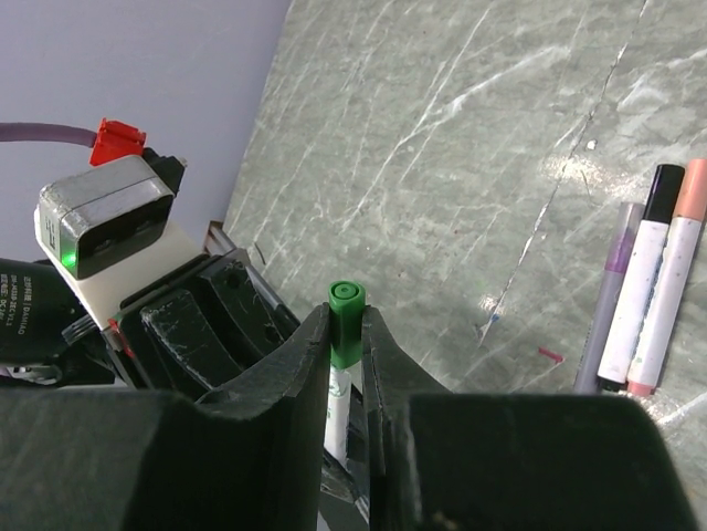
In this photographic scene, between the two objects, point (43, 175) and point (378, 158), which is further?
point (43, 175)

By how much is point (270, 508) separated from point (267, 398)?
0.017 m

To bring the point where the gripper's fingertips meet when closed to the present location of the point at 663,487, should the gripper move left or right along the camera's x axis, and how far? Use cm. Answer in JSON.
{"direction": "right", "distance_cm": 2.7}

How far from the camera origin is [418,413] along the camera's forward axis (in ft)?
0.111

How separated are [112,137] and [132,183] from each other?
3.3 cm

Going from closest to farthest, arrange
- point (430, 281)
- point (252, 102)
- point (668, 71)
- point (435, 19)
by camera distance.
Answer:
point (668, 71)
point (430, 281)
point (435, 19)
point (252, 102)

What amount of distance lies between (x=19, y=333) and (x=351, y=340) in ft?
0.585

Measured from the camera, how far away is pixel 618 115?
25.4cm

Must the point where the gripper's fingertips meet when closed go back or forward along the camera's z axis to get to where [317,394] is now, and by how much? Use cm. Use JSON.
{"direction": "back", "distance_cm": 4.7}

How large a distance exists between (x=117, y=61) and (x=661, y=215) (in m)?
0.630

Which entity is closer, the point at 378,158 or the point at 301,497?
the point at 301,497

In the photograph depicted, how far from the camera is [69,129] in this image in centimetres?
18.0

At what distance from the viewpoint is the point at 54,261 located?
0.178 m

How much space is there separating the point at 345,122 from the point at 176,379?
34.9cm

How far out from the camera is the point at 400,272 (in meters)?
0.376

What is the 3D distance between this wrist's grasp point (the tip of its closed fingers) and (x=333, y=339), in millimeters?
9

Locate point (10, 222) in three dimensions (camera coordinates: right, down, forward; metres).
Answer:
(-0.466, -0.054, 0.569)

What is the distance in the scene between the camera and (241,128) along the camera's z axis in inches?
26.72

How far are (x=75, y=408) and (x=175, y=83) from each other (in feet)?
2.215

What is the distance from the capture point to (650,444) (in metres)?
0.032

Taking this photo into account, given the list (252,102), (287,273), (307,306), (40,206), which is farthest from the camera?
(252,102)

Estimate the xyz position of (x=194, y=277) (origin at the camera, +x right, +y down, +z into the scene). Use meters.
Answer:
(-0.079, 0.006, 0.204)

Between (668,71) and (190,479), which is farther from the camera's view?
(668,71)

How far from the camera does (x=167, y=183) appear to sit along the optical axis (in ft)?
0.616

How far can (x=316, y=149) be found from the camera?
1.664 ft

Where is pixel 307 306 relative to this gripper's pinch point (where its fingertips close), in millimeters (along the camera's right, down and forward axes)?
(-55, 30, 331)

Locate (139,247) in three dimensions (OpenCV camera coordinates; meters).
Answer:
(-0.100, -0.007, 0.194)
